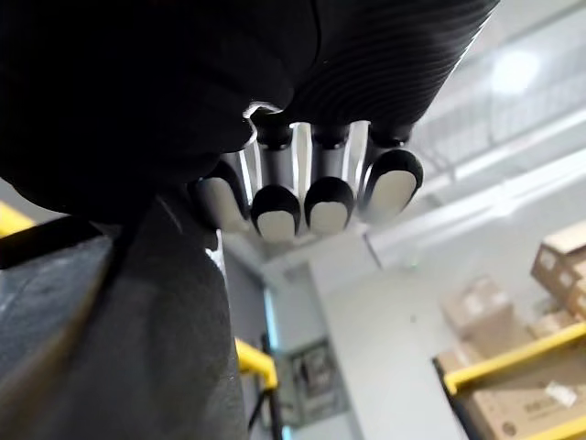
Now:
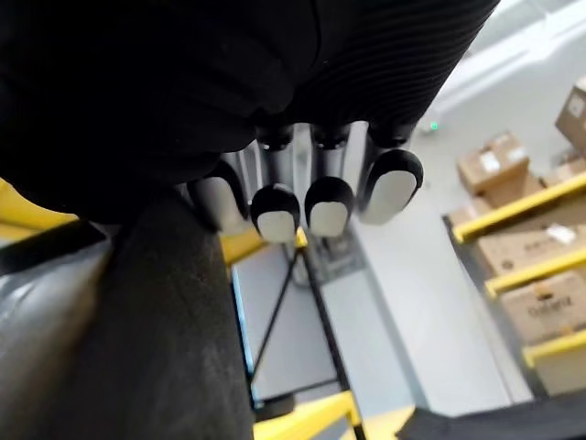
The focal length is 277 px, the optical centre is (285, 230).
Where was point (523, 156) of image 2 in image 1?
[506, 301]
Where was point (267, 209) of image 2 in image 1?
moved
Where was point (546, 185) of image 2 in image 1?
[535, 335]
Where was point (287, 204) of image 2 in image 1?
on the gripper
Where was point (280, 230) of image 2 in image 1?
moved
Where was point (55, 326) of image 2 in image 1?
on the gripper
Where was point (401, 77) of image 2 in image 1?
on the gripper
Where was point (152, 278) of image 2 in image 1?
on the gripper
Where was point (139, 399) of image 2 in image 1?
on the gripper
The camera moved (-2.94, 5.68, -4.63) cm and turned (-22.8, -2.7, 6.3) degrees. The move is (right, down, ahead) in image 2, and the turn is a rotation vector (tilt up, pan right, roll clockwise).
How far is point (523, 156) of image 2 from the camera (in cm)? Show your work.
Same point in image 1: (506, 301)
Lens distortion: small
Without the rotation = (506, 301) rotated by (22.8, 2.7, -6.3) degrees = (528, 163)
Shift in y = 163 − 156 = 7 px, too small to triangulate
Estimated depth ≈ 129.3 cm
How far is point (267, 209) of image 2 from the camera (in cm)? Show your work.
Same point in image 1: it moved, so can't triangulate
Estimated depth ≈ 11.0 cm
